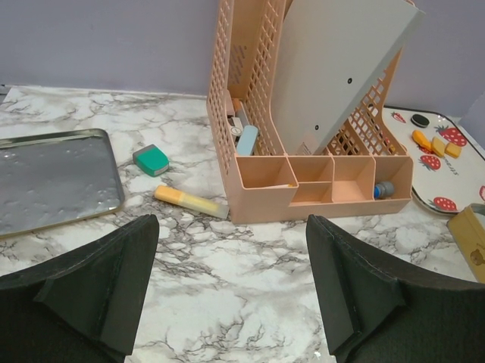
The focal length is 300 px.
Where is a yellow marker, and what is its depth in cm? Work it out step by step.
Location: (167, 194)
Edge pixels: (155, 190), (228, 212)
Apparent size = sqrt((228 - 155)^2 + (212 - 190)^2) = 76 px
True size: about 11.7 cm
Distance = focal length * true size / apparent size = 300 * 11.7 / 76 = 46.2 cm
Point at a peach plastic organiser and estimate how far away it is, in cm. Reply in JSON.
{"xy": [330, 184], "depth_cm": 48.4}
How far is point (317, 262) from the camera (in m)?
0.131
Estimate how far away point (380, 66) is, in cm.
39.1
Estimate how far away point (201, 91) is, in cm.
67.7
